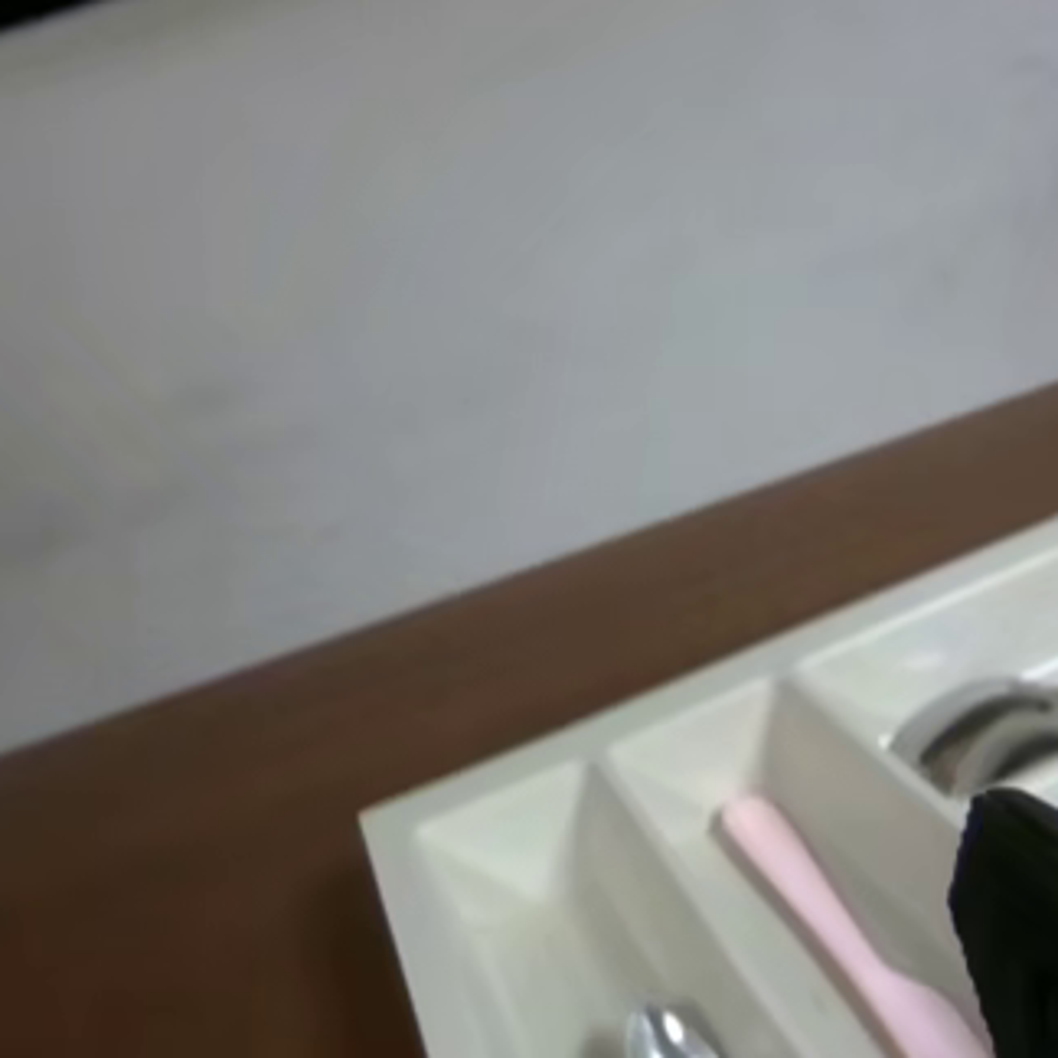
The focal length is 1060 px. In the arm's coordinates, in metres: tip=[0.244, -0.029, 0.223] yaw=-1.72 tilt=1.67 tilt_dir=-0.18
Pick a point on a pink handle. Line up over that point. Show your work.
Pink handle: at (912, 1013)
Where the gripper would land: below the picture
Error right in the picture ~ 0.076 m
Error up in the picture ~ 0.161 m
Picture right, in the arm's axes = (cos(yaw), sin(yaw)) = (cos(-1.72), sin(-1.72)) = (-0.149, -0.989)
Picture up, in the arm's axes = (-sin(yaw), cos(yaw)) = (0.989, -0.149)
Move = error right * picture right + error up * picture up = 0.076 * (-0.149, -0.989) + 0.161 * (0.989, -0.149) = (0.148, -0.099) m
Goal = tip + move = (0.244, -0.029) + (0.148, -0.099) = (0.392, -0.128) m
Distance to move = sqrt(0.148**2 + (-0.099)**2) = 0.178 m
Lined up already (within 0.02 m)? 0.178 >= 0.02, so no
